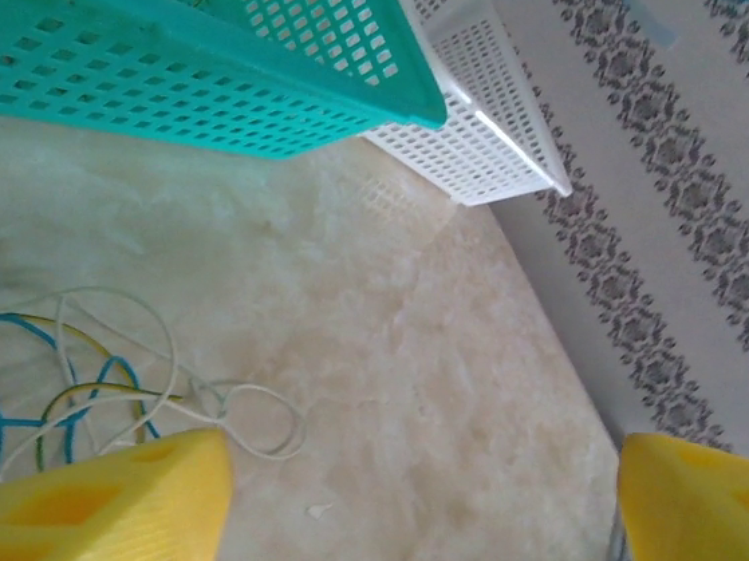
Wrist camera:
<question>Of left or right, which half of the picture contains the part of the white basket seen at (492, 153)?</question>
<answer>Right.</answer>
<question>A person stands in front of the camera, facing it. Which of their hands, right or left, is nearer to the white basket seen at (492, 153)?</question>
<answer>Left.</answer>
